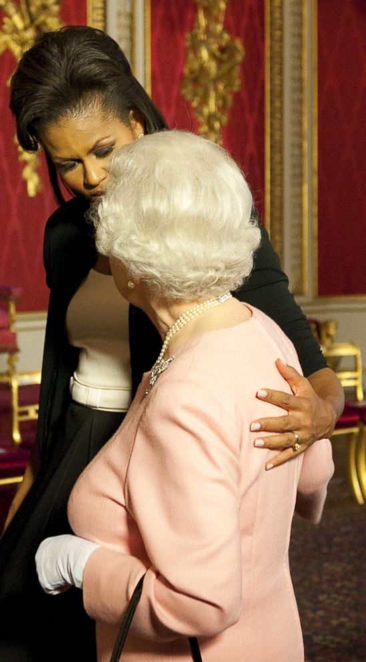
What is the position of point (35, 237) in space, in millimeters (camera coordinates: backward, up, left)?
(-6289, 664, 1052)

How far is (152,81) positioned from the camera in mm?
6684

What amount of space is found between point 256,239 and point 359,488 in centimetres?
377

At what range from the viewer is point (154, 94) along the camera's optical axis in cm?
671

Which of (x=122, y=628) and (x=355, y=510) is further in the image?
(x=355, y=510)

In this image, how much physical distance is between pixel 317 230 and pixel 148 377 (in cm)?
624

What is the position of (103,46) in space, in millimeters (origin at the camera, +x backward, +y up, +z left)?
(-1931, 623, 174)

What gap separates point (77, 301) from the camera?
6.77ft

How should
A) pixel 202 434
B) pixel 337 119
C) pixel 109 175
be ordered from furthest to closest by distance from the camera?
pixel 337 119
pixel 109 175
pixel 202 434

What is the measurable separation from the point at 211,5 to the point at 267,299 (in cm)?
557

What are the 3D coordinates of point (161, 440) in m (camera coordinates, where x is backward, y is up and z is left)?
(-1.23, -0.15, 0.03)

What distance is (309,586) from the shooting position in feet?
11.9

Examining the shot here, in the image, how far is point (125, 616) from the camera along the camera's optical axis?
1236 millimetres

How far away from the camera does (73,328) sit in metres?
2.05

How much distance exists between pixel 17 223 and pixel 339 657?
4.08 m

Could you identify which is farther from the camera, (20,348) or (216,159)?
(20,348)

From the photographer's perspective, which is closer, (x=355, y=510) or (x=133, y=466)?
(x=133, y=466)

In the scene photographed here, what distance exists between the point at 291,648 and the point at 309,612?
6.79ft

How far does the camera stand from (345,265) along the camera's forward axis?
25.4 feet

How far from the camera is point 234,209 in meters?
1.33

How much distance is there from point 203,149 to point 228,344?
0.30m

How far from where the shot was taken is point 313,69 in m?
7.41

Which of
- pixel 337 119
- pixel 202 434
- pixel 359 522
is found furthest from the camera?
pixel 337 119
